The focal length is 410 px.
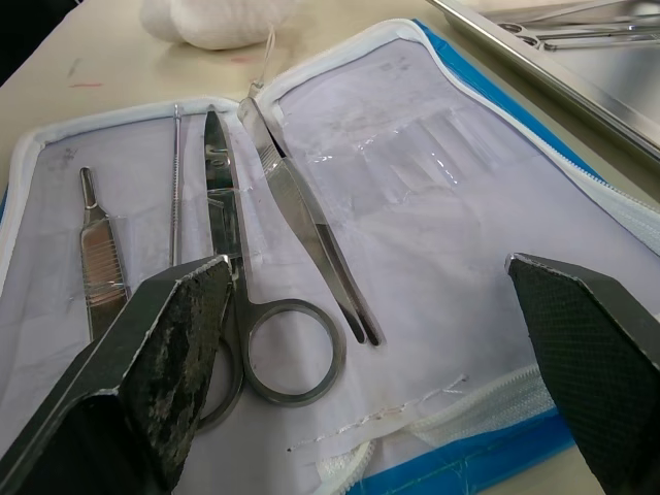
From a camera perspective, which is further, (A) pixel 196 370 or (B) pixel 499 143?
(B) pixel 499 143

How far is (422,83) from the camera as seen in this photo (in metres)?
0.16

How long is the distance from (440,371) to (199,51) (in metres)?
0.21

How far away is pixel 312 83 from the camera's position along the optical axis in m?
0.17

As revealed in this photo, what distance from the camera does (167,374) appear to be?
64 mm

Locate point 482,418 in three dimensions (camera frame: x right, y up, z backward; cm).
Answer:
(3.2, -3.6, -8.2)

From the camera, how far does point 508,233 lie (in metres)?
0.11

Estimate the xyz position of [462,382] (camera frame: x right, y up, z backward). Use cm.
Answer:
(3.0, -3.0, -8.9)

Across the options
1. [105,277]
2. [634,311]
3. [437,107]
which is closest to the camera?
[634,311]

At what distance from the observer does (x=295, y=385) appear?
0.305ft

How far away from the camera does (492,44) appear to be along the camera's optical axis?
0.598ft

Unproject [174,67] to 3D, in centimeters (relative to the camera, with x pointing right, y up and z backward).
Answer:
(-8.0, 9.2, -21.1)

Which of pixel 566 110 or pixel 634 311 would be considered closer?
pixel 634 311

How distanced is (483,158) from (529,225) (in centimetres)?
2.8

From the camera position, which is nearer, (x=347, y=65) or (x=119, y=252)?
(x=119, y=252)

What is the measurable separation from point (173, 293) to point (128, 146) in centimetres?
10.6

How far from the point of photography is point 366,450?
8.2cm

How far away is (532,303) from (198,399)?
7.3 cm

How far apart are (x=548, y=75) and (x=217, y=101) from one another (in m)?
0.13

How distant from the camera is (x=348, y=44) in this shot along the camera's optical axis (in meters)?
0.18

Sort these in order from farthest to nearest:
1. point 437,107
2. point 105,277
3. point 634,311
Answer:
point 437,107, point 105,277, point 634,311

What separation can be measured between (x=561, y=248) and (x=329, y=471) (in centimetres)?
7.9

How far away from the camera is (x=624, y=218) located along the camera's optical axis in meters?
0.11
